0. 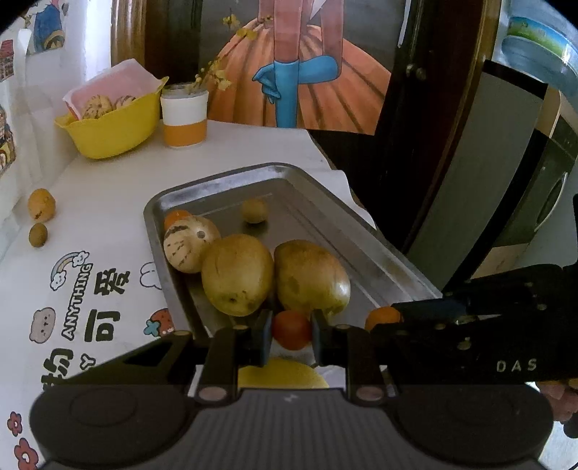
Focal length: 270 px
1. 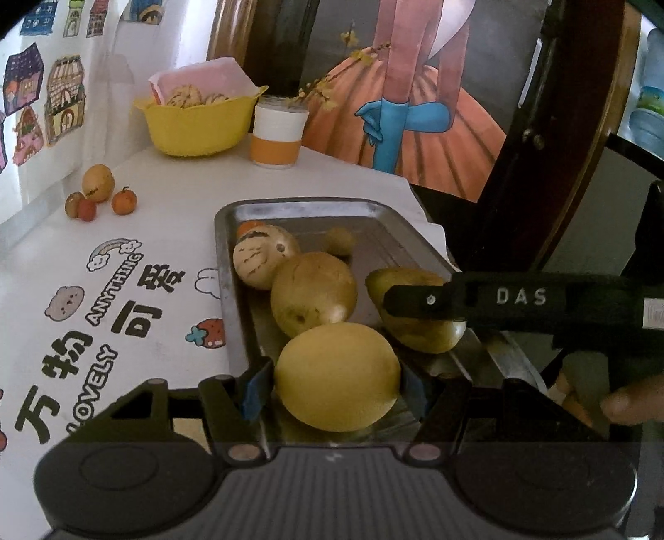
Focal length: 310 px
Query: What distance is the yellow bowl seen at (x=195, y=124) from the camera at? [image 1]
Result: About 13.8 inches from the camera.
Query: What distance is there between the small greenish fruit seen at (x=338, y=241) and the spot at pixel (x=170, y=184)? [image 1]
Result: About 9.5 inches apart.
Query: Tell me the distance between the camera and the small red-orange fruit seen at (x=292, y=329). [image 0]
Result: The camera is 5.4 inches from the small red-orange fruit seen at (x=292, y=329).
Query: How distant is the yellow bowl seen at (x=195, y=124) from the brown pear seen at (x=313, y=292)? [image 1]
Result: Best guess: 13.4 inches.
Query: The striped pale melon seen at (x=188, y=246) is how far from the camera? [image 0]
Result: Estimated at 7.9 inches.
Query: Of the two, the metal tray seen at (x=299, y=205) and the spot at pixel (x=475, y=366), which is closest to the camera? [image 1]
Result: The spot at pixel (x=475, y=366) is the nearer one.
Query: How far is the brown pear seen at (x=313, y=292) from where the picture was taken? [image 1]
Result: That's 6.9 inches.
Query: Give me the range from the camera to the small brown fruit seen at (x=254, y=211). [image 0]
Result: Approximately 10.5 inches.
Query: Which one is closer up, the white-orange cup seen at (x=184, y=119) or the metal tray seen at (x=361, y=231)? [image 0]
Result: Should be the metal tray.
